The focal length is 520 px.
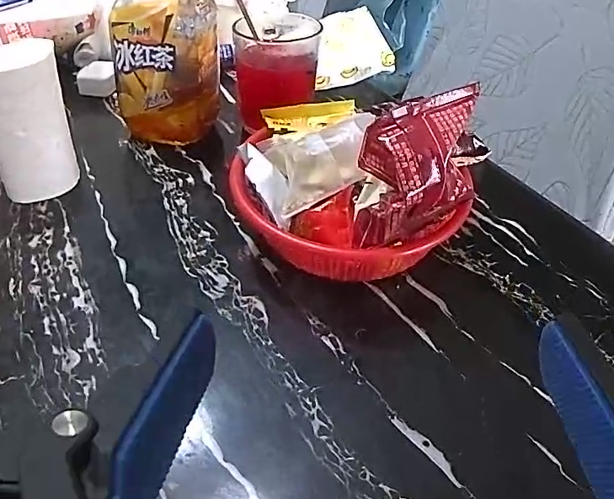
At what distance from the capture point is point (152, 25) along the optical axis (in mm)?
402

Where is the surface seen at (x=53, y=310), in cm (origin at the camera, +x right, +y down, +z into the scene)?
(-18.2, 4.8, 34.0)

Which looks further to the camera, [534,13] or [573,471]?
[534,13]

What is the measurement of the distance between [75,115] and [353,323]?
0.401 metres

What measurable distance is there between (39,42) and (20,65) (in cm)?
4.5

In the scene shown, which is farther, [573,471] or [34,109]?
[34,109]

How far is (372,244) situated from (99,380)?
0.194 m

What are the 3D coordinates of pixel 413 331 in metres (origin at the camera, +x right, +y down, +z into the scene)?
(0.071, 0.056, 0.341)

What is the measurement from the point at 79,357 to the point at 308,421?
0.503 feet

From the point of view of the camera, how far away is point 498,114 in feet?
2.269

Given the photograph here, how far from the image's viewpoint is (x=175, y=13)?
0.397 metres

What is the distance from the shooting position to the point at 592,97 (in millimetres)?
589

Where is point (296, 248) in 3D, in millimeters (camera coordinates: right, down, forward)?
(-6, -1, 317)

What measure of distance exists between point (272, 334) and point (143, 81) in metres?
0.266

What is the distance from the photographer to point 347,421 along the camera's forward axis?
29.2 centimetres

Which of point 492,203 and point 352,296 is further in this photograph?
point 492,203

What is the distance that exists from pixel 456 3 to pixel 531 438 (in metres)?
0.663

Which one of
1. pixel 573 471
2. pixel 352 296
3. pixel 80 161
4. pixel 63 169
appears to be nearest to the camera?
pixel 573 471

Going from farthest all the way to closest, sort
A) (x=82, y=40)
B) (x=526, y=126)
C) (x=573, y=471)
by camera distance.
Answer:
(x=526, y=126), (x=82, y=40), (x=573, y=471)

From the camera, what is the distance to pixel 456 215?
0.340 meters

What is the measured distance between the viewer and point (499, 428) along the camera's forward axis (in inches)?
11.24

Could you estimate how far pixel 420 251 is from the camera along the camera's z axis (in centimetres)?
31.8

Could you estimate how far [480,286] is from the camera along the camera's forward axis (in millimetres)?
372
